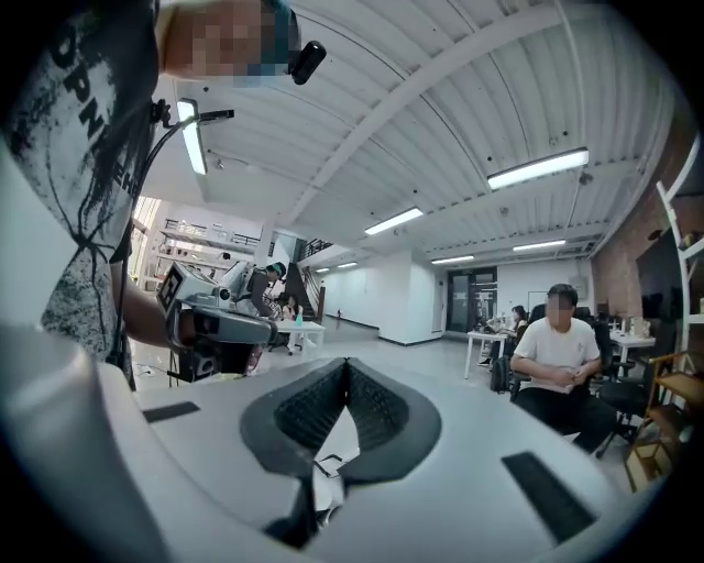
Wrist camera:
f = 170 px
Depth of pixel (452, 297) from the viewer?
Maybe 5.376 m.
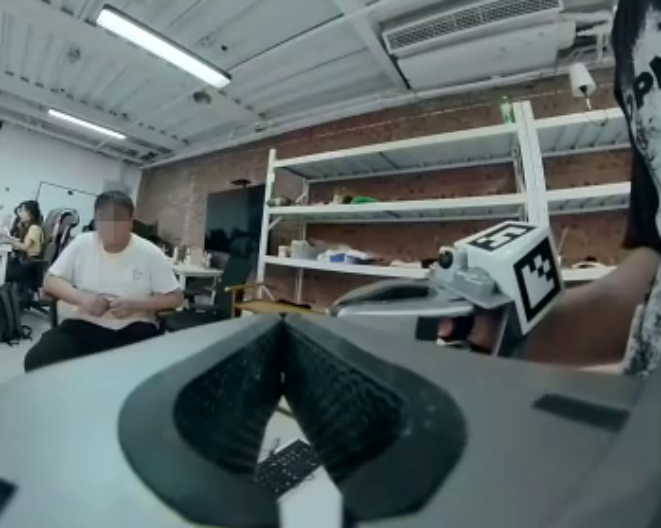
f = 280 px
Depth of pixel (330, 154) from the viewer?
Maybe 2.190 m.
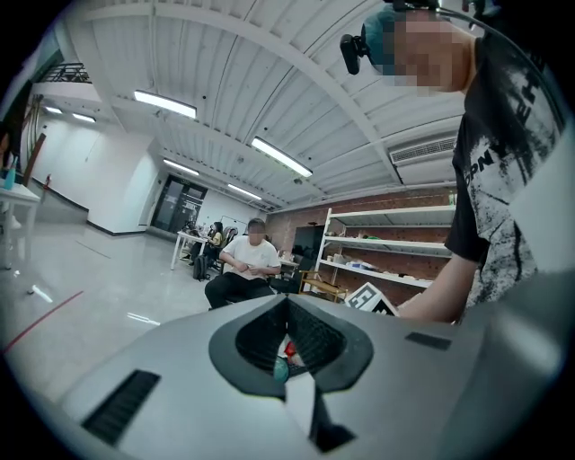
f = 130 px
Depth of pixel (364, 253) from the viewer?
Maybe 2.319 m.
